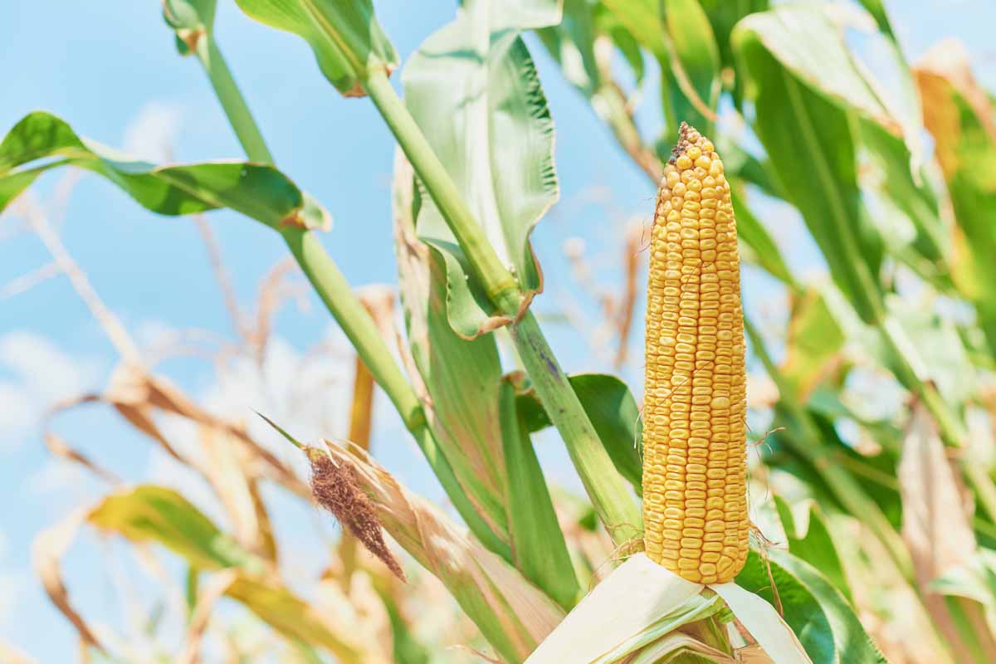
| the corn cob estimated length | 19 centimeters. |
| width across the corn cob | 4 centimeters. |
